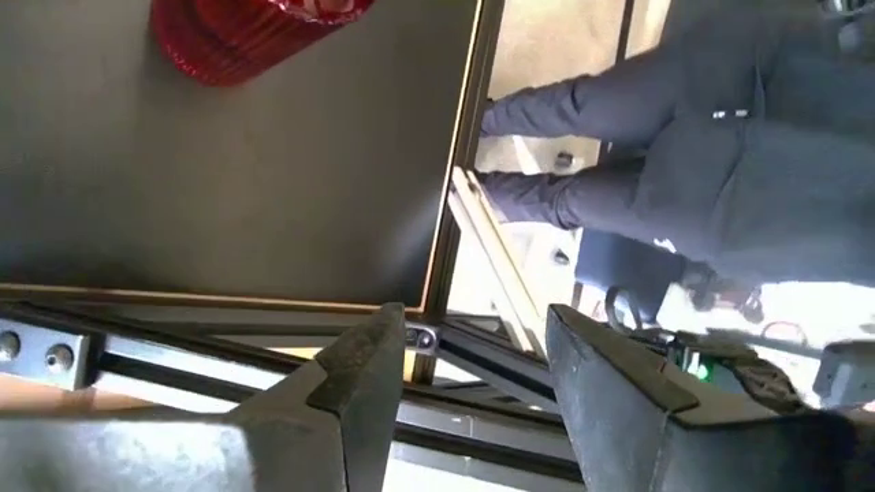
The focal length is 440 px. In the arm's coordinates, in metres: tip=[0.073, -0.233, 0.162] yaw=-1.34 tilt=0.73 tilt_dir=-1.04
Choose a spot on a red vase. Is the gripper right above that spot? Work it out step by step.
Red vase: at (226, 38)
Going straight down, the gripper lands at: (251, 250)
Error right in the picture ≈ -0.027 m
Error up in the picture ≈ 0.086 m
Picture right, in the arm's axes = (cos(yaw), sin(yaw)) = (cos(-1.34), sin(-1.34)) = (0.229, -0.973)
Picture up, in the arm's axes = (-sin(yaw), cos(yaw)) = (0.973, 0.229)
Move = error right × picture right + error up × picture up = -0.027 × (0.229, -0.973) + 0.086 × (0.973, 0.229) = (0.077, 0.046) m
Goal = tip + move = (0.073, -0.233) + (0.077, 0.046) = (0.150, -0.187) m
Length of the move = √(0.077² + 0.046²) = 0.090 m
Lined up (within 0.02 m)? 0.090 ≥ 0.02, so no
